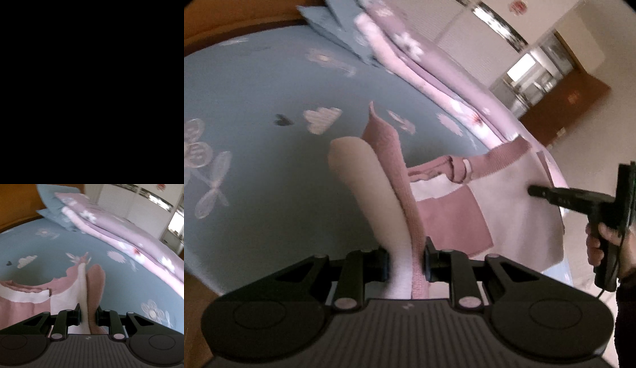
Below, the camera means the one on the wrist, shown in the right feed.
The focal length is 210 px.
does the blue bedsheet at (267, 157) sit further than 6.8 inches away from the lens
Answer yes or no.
Yes.
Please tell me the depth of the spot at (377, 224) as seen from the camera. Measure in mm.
117 millimeters from the camera.
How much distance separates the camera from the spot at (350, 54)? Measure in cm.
Close to 74.9 centimeters.
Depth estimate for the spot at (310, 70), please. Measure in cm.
The spot at (310, 70) sits about 52.6 centimeters away.
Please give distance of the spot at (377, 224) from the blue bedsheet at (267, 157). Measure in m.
It comes to 0.305 meters.
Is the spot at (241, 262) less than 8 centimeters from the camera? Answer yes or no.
No.
